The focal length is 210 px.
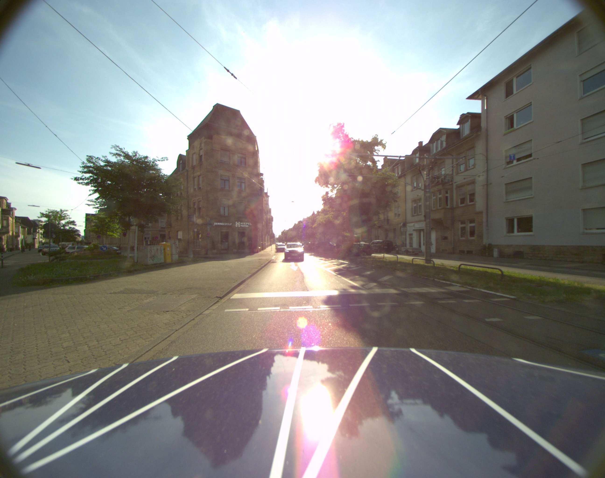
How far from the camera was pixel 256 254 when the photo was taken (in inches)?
1105

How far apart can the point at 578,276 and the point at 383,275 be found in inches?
357

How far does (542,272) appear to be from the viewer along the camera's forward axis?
38.7ft

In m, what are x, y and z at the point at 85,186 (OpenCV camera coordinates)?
(-12.59, -3.17, 12.27)

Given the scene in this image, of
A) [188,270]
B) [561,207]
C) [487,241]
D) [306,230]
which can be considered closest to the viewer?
[188,270]

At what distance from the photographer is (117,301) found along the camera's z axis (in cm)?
566

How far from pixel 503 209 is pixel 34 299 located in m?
27.8

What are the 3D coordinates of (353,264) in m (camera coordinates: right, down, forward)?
(3.81, 1.72, 16.11)

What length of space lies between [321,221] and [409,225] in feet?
42.9

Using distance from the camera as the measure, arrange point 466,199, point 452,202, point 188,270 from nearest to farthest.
1. point 188,270
2. point 466,199
3. point 452,202

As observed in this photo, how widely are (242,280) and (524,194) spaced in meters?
22.2

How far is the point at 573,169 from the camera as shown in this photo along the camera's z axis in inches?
548

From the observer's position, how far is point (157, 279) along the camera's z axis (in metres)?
8.68

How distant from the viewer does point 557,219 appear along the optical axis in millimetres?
14717

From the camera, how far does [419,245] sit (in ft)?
96.8

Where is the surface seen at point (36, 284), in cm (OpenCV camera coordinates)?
(-878, 140, 697)

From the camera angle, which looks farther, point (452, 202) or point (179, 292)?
point (452, 202)

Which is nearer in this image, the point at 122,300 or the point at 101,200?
the point at 122,300

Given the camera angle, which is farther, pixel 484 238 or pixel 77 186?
pixel 484 238

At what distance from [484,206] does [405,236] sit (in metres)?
12.4

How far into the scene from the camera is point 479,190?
20.4 m

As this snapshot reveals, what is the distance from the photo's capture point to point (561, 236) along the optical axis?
14.5 meters

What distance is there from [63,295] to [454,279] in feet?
43.6
